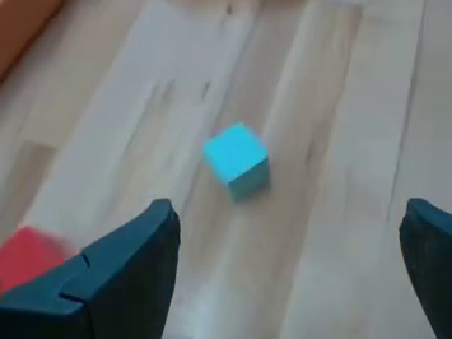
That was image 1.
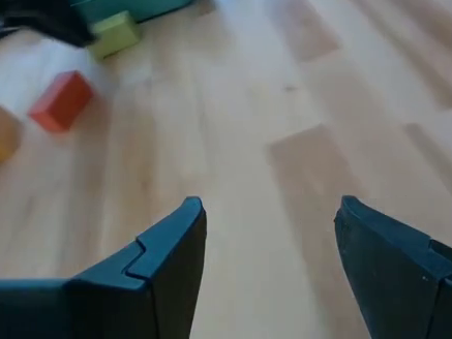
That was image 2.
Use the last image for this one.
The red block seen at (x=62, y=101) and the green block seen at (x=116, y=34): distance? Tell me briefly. Straight line: 11.3 cm.
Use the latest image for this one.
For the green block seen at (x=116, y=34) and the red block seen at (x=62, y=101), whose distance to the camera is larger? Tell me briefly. Farther: the green block
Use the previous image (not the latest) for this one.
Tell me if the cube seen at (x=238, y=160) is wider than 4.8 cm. no
